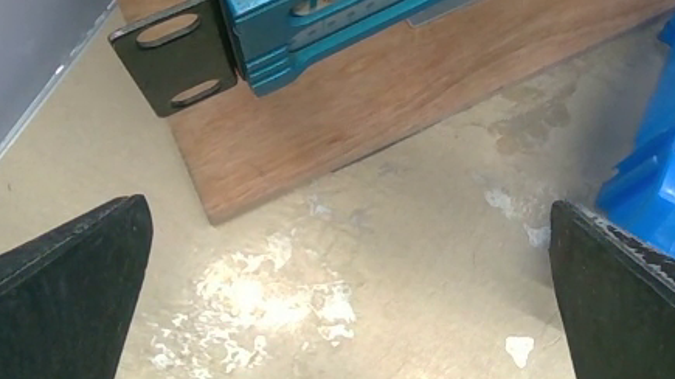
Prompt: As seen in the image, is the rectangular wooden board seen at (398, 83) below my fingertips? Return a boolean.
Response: False.

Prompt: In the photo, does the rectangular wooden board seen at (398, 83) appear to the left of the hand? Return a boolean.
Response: false

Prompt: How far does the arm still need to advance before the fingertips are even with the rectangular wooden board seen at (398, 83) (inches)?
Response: Estimated 8.8 in.

